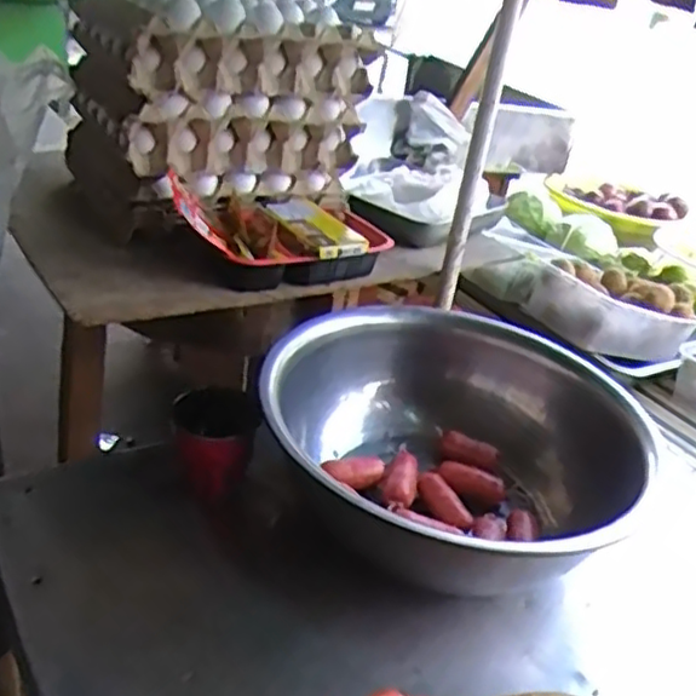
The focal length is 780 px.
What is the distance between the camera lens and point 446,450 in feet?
2.85

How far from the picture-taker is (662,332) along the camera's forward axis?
112.1 centimetres

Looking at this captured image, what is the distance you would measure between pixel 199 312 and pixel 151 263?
0.10 metres

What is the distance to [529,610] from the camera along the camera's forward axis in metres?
0.70

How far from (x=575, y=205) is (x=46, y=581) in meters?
1.22

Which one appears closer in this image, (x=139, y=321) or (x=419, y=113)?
(x=139, y=321)

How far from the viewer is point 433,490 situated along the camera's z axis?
781 millimetres

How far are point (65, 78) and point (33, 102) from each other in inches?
2.58

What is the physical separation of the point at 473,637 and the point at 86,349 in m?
0.60

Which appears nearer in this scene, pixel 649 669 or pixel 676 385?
pixel 649 669

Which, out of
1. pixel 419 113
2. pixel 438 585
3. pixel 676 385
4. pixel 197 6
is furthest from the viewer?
pixel 419 113

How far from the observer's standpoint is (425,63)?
6.670 ft

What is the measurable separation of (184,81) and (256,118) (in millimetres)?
95

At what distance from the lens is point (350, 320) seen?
850 millimetres

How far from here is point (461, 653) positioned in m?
0.66

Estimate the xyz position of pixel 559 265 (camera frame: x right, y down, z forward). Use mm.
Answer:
(301, -117, 1124)

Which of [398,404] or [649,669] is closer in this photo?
[649,669]

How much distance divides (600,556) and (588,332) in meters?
0.40

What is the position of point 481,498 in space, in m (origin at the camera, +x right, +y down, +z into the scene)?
(0.136, 0.153, 0.803)

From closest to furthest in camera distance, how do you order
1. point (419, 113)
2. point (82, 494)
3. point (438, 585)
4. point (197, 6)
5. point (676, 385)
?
point (438, 585) → point (82, 494) → point (197, 6) → point (676, 385) → point (419, 113)

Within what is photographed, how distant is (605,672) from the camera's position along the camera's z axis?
27.10 inches

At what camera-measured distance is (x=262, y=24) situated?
851mm

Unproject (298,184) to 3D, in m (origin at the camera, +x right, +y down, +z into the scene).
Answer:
(-0.062, -0.202, 0.973)
